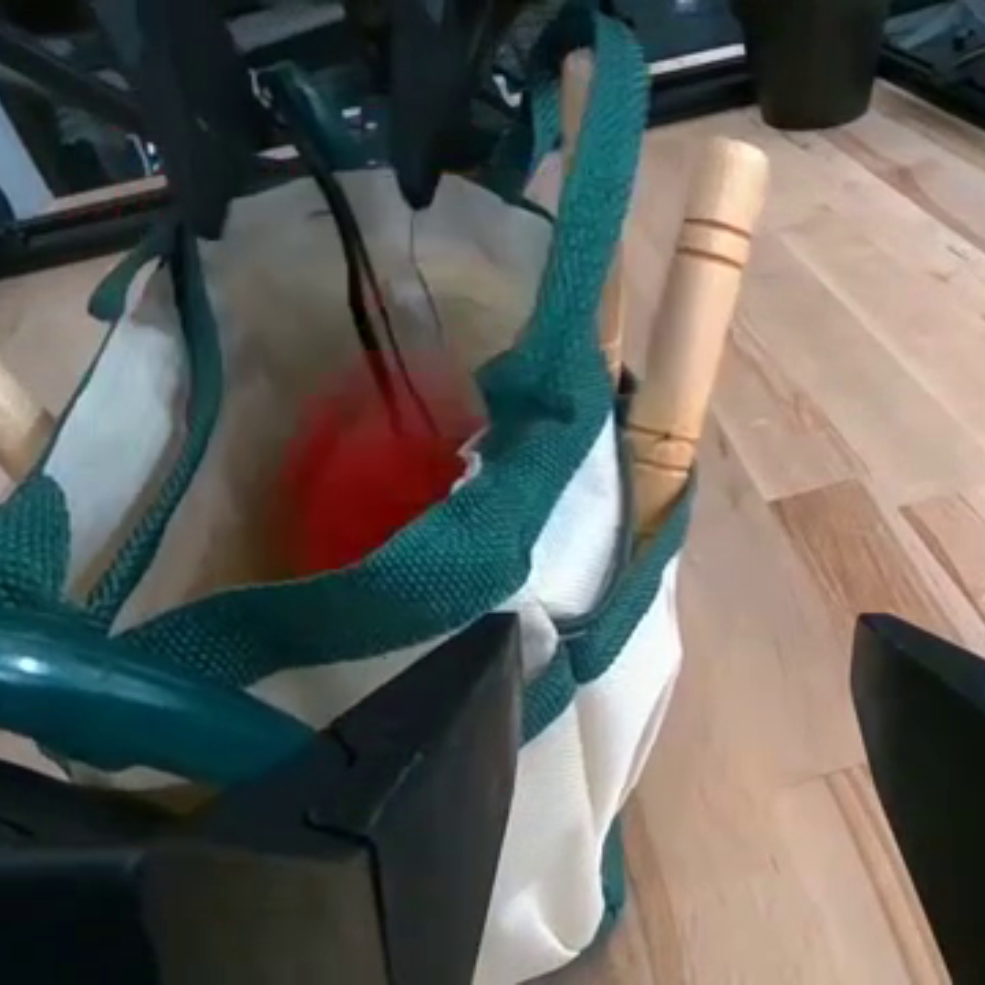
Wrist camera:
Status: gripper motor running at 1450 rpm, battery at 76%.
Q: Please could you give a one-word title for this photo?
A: Bag
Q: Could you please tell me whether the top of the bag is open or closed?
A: The top of the bag is open.
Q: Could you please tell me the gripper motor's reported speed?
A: 1450 rpm
Q: how far are the fingertips from the point at pixel <4, 688>? No need to be exact. Don't use digits.
A: nine centimetres
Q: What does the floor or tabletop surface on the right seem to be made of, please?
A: Light-coloured wood
